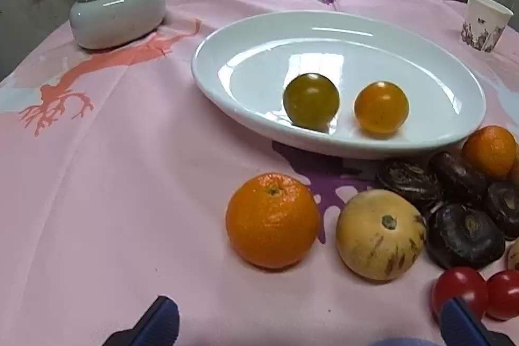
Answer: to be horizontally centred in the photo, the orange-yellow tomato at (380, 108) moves left.
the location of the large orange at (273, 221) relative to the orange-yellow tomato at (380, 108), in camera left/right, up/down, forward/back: 6.4 cm left, 7.2 cm down and 6.0 cm back
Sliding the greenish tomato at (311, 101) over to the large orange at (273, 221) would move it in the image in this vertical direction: down.
